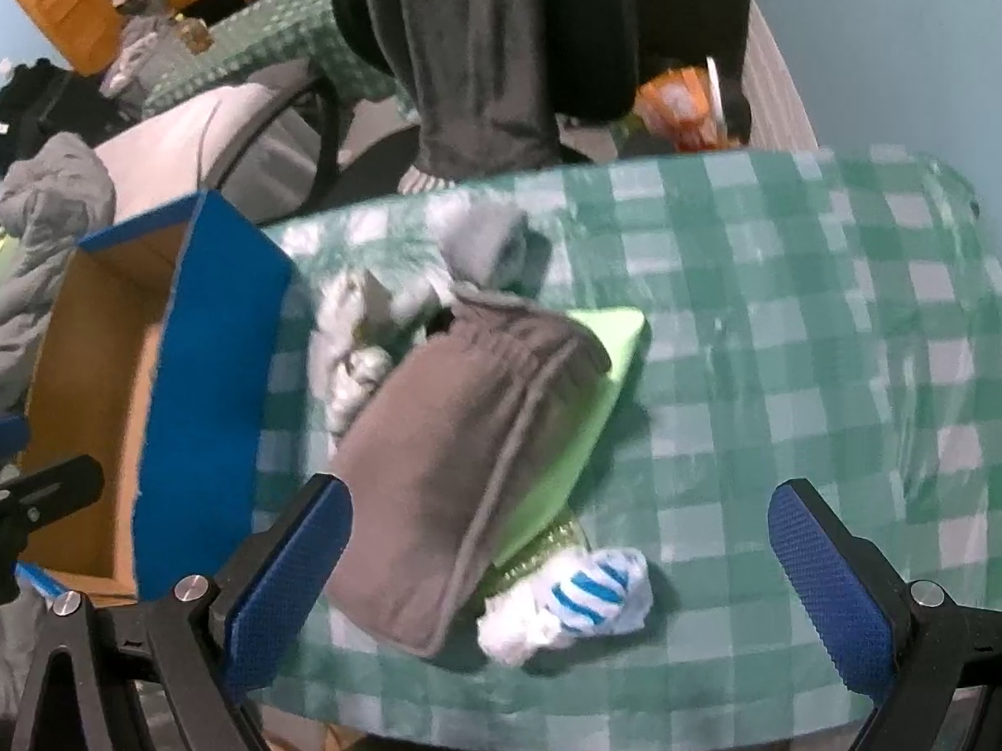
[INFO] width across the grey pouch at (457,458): 9.0 cm.
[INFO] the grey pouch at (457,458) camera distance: 23.3 cm.
